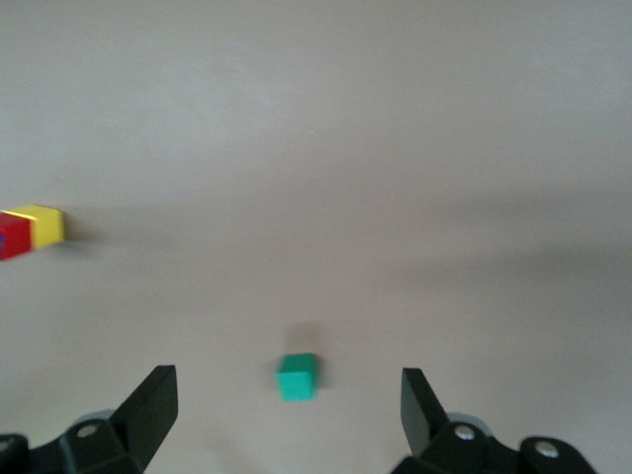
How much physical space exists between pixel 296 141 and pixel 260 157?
0.180ft

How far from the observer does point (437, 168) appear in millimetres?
492

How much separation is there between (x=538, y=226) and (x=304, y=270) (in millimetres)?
320

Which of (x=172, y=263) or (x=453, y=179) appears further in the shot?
(x=172, y=263)

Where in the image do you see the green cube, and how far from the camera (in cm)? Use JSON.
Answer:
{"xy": [298, 378], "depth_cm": 55.6}

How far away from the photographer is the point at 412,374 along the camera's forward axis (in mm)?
140

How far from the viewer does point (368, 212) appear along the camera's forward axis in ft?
1.706

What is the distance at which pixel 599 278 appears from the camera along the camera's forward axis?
1.656 ft

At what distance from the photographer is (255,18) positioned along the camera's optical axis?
18.49 inches

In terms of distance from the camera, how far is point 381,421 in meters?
0.613

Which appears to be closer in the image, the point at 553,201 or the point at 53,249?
the point at 553,201

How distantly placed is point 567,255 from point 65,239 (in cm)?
73.2

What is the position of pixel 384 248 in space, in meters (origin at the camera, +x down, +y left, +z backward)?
(0.014, -0.092, -0.531)

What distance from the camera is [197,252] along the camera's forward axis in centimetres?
57.0

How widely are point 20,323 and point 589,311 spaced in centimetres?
89.6

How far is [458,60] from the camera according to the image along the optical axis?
17.87 inches

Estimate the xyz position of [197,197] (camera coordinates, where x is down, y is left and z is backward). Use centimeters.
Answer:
(-5.8, 17.4, -54.6)
